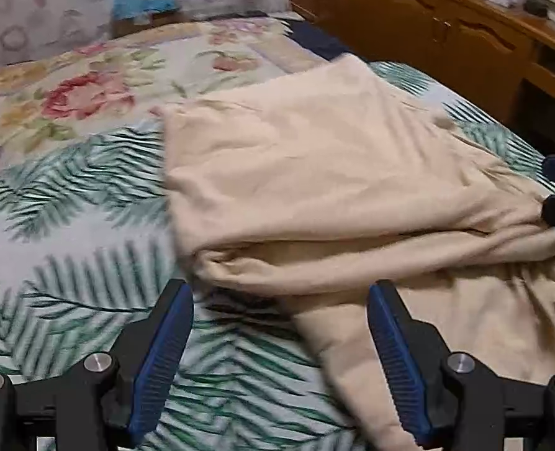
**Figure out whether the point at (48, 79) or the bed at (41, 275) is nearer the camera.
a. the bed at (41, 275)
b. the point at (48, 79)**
a

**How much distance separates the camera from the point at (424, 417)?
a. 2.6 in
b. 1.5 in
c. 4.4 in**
a

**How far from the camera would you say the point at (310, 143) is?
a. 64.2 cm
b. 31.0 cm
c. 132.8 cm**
b

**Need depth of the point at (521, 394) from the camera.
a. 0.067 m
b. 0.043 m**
a

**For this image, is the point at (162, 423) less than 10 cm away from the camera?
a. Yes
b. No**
b

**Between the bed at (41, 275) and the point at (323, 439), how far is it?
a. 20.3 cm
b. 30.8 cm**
a

